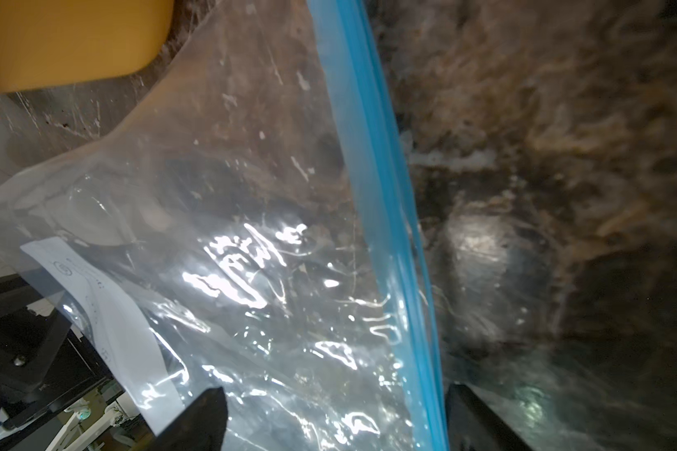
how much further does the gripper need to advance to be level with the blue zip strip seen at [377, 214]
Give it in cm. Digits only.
2.4

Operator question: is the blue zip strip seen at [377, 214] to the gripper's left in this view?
no

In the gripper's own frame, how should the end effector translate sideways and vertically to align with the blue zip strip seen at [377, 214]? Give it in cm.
1.3 to the right, 5.5 up

